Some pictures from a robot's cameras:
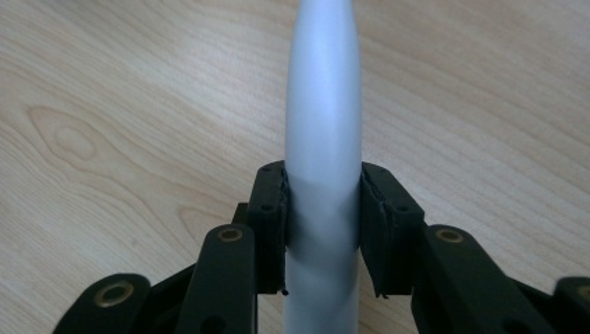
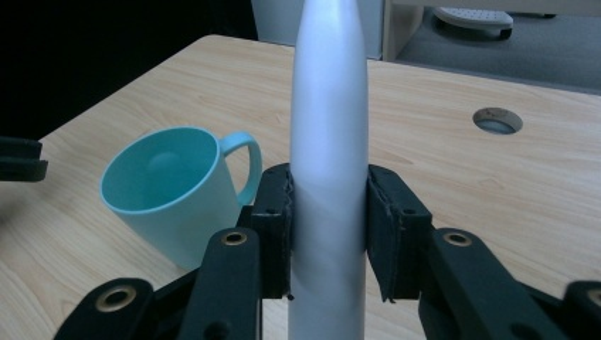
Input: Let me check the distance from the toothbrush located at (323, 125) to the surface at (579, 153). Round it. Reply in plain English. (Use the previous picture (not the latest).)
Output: I get 13 centimetres.
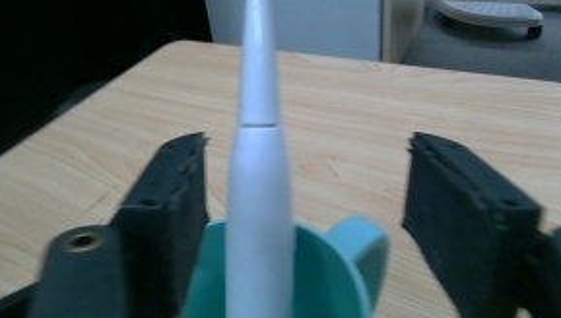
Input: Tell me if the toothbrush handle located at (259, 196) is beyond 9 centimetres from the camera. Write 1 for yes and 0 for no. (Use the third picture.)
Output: 1
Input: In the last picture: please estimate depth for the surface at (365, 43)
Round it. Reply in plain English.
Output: It's about 147 centimetres away.
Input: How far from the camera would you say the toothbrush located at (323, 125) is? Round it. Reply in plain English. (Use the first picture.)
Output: About 9 centimetres from the camera.
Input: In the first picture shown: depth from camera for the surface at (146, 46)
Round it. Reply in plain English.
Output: It's 16 centimetres away.
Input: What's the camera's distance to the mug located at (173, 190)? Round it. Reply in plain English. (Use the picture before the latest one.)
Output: Depth: 27 centimetres.
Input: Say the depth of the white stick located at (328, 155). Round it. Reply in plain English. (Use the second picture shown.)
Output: I'd estimate 9 centimetres.
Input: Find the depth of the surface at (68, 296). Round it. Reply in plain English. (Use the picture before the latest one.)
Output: 27 centimetres from the camera.
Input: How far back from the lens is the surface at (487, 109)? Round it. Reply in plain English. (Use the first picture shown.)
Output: 14 centimetres, roughly.
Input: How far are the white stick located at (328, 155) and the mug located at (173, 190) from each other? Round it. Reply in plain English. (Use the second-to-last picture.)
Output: Around 22 centimetres, point to point.
